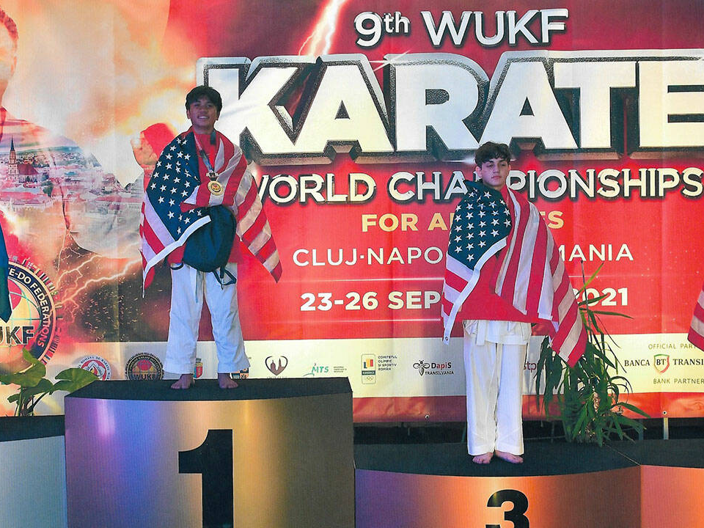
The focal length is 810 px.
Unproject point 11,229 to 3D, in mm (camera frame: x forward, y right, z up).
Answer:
(5045, -2137, 219)

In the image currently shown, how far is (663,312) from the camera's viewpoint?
17.2ft

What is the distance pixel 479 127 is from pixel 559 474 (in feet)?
7.84

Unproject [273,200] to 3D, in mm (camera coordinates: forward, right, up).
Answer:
(5131, -494, 400)

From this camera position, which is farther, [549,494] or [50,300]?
[50,300]

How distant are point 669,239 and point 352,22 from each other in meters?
2.43

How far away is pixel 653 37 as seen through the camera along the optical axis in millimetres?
5179

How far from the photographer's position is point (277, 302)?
17.0 feet

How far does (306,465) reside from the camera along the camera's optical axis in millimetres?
3511

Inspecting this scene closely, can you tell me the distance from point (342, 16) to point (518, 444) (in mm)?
2863

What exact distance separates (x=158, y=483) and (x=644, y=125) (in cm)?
366

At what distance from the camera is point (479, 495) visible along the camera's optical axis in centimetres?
345

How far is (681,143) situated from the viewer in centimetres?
520

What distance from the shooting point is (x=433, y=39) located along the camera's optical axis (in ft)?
16.8

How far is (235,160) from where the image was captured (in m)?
3.91

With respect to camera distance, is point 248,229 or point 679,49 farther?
point 679,49

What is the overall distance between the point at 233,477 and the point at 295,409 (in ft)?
1.26

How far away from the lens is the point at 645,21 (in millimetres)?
5186

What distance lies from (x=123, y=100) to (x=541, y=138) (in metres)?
2.63

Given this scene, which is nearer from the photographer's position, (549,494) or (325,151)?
(549,494)

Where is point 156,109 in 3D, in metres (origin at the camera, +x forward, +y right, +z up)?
(5.06, -1.22, 0.96)
